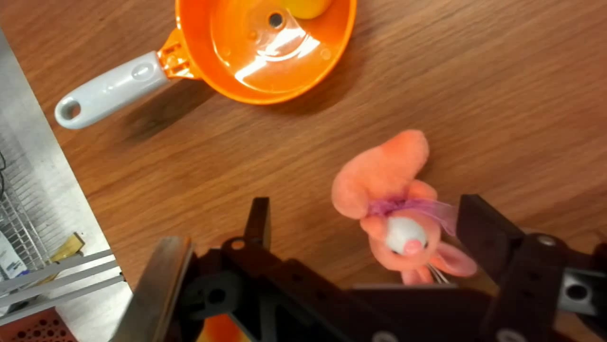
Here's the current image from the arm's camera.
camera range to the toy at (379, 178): 0.178 metres
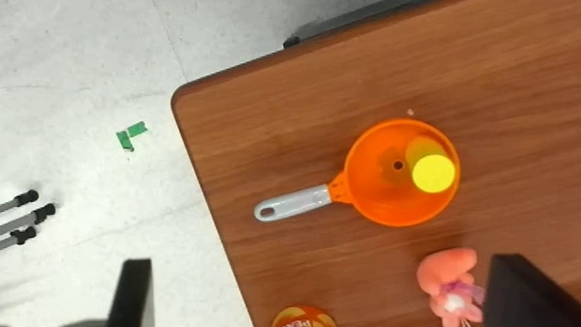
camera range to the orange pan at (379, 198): 0.550 metres
